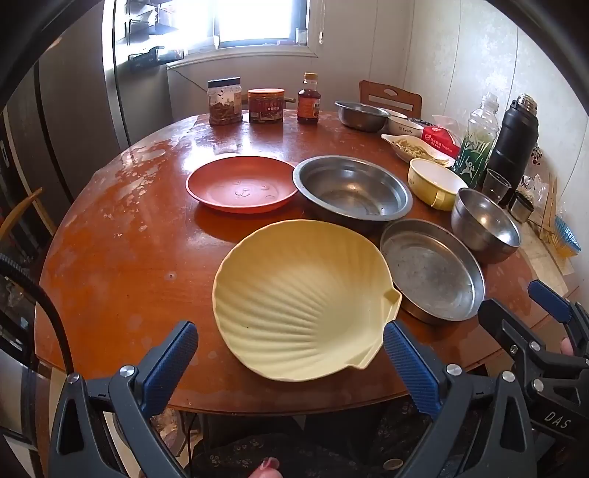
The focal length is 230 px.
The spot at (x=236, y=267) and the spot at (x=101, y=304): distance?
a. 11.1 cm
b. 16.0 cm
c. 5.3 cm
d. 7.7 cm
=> b
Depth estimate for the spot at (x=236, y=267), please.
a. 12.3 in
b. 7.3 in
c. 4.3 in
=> b
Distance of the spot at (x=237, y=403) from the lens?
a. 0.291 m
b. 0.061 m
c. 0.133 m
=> c
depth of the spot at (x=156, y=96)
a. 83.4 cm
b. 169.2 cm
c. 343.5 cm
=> a
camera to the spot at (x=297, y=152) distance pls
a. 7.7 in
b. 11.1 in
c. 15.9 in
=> c
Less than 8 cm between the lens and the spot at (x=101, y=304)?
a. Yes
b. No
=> b
